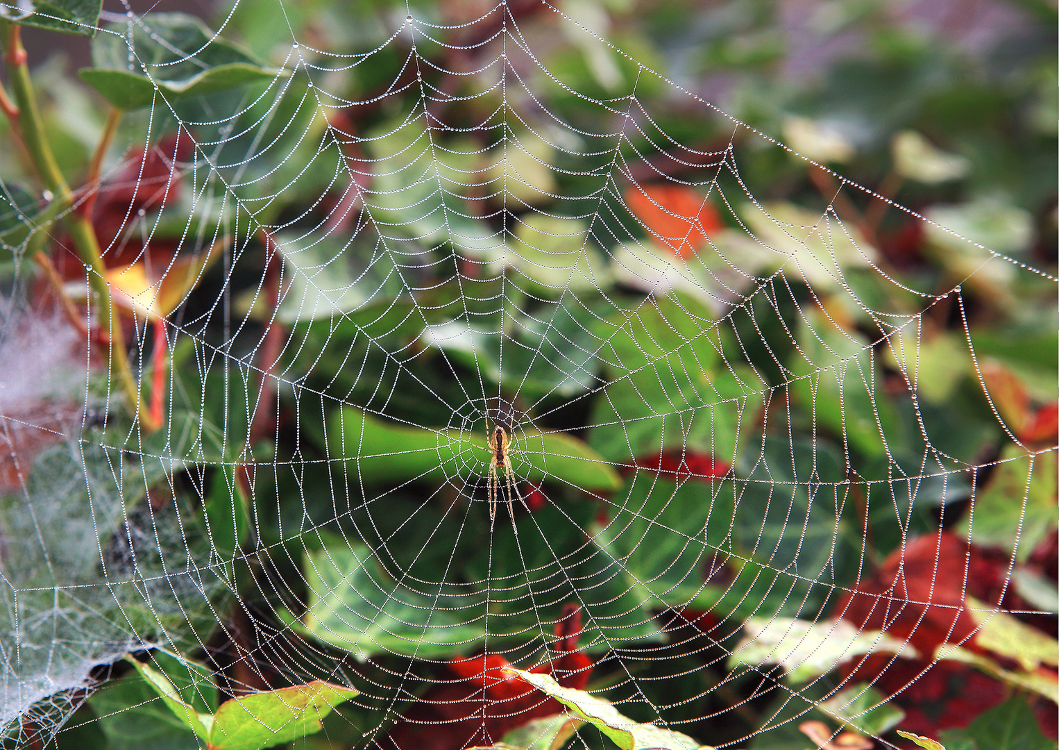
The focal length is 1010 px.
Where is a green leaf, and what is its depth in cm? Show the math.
Pixel: (460, 453)
Endpoints: (330, 443), (616, 473)
Size in the image = sqrt((616 - 330)^2 + (473 - 443)^2) = 288 px
Real size ≈ 7.2 cm
Distance = focal length * real size / size in the image = 1010 * 7.2 / 288 = 25.2 cm
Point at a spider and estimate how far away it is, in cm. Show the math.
Pixel: (495, 467)
Endpoints: (491, 528), (499, 425)
Size in the image = sqrt((499 - 491)^2 + (528 - 425)^2) = 103 px
Real size ≈ 2.8 cm
Distance = focal length * real size / size in the image = 1010 * 2.8 / 103 = 27.5 cm
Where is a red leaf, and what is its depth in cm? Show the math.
Pixel: (685, 465)
Endpoints: (636, 461), (731, 469)
Size in the image = sqrt((731 - 636)^2 + (469 - 461)^2) = 95 px
Real size ≈ 2.5 cm
Distance = focal length * real size / size in the image = 1010 * 2.5 / 95 = 26.6 cm
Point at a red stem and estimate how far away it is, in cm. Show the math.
Pixel: (159, 372)
Endpoints: (157, 423), (161, 318)
Size in the image = sqrt((161 - 157)^2 + (423 - 318)^2) = 105 px
Real size ≈ 2.7 cm
Distance = focal length * real size / size in the image = 1010 * 2.7 / 105 = 26.0 cm
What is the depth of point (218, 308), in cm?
28.9
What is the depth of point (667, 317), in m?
0.277
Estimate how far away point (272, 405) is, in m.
0.270
